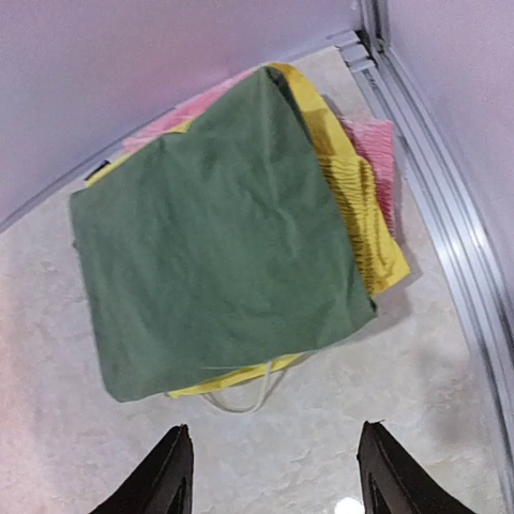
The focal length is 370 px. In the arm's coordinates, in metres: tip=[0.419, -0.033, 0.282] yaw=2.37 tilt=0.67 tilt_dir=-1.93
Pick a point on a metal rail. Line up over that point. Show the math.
Metal rail: at (441, 215)
Where the gripper would land: (358, 351)
Gap right in the image ≈ 0.096 m
Gap up in the image ≈ 0.132 m
Image right, in the arm's axes = (cos(yaw), sin(yaw)) = (cos(2.37), sin(2.37)) = (-0.717, 0.697)
Image up, in the arm's axes = (-sin(yaw), cos(yaw)) = (-0.697, -0.717)
Move = gap right * image right + gap up * image up = 0.096 * (-0.717, 0.697) + 0.132 * (-0.697, -0.717) = (-0.161, -0.028) m
New position = tip + move = (0.419, -0.033) + (-0.161, -0.028) = (0.258, -0.061) m
Distance to move = sqrt((-0.161)^2 + (-0.028)^2) = 0.163 m
Lined up already (within 0.02 m)? 0.163 >= 0.02, so no
